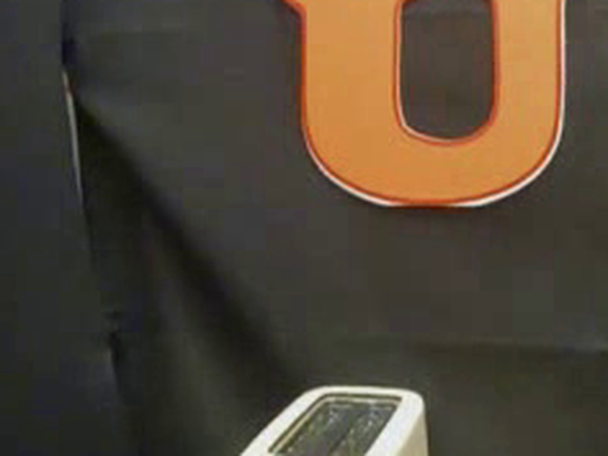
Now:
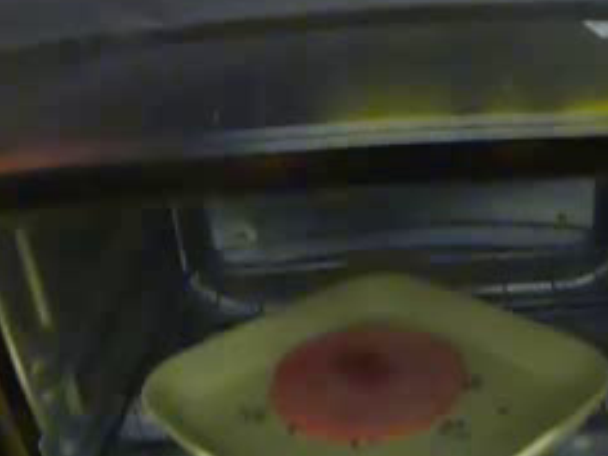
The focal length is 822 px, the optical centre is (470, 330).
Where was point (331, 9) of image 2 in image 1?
out of view
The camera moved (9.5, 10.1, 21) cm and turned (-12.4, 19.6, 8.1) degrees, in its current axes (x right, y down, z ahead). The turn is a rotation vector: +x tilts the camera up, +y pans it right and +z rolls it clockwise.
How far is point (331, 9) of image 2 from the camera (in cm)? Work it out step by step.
In image 1: out of view, so can't triangulate
Depth by eye ≈ 54.1 cm
